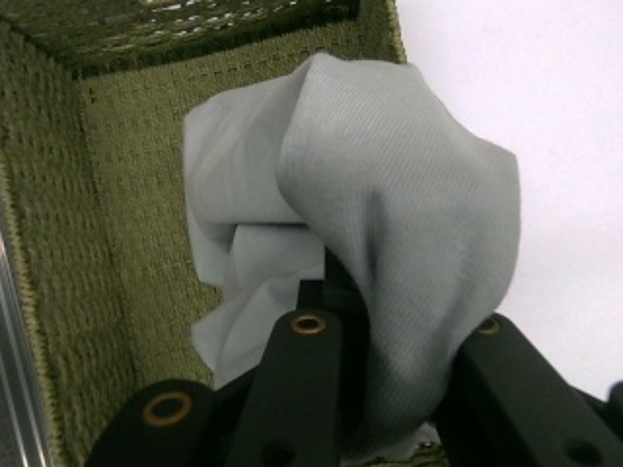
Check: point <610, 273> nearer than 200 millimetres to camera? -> no
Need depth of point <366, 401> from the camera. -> 80 millimetres
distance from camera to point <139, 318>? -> 372 millimetres
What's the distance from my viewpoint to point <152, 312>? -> 371 millimetres
